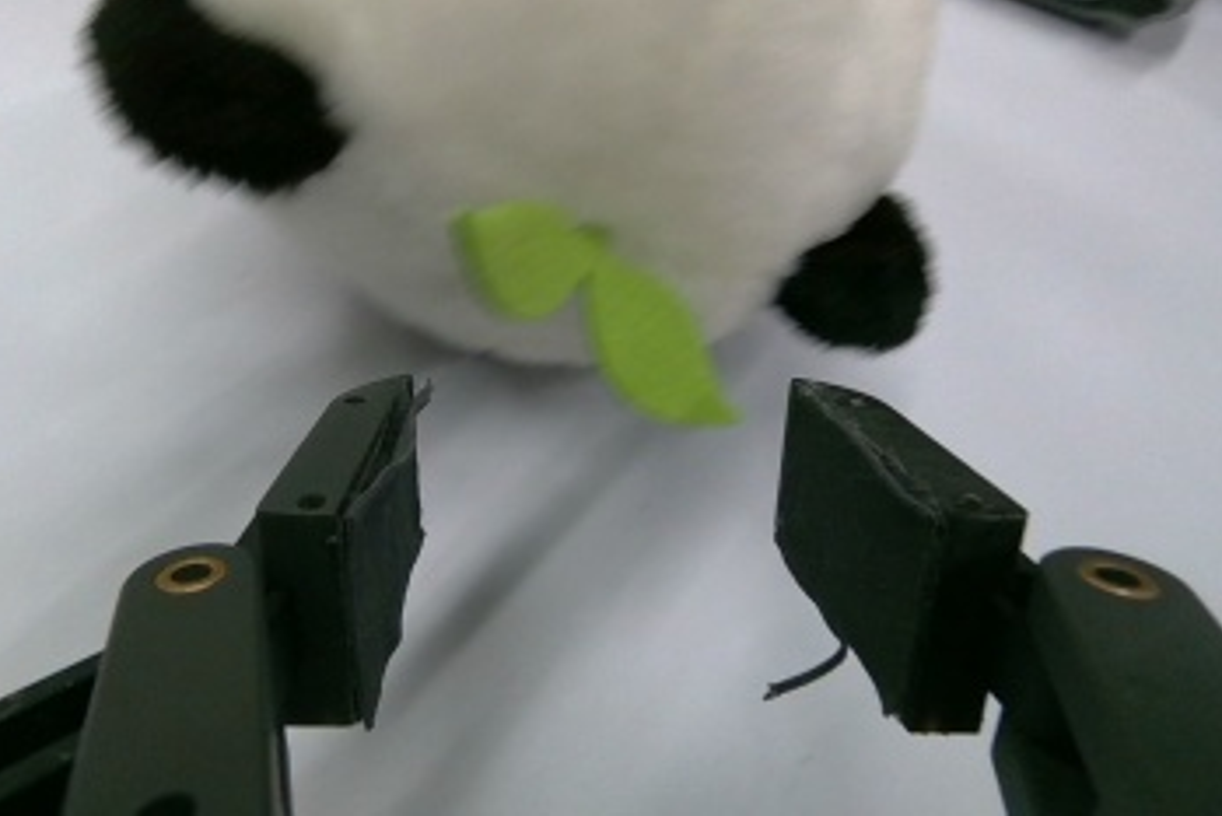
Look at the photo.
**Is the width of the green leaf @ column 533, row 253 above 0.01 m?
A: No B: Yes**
B

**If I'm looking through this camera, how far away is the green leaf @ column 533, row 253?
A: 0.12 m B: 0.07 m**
A

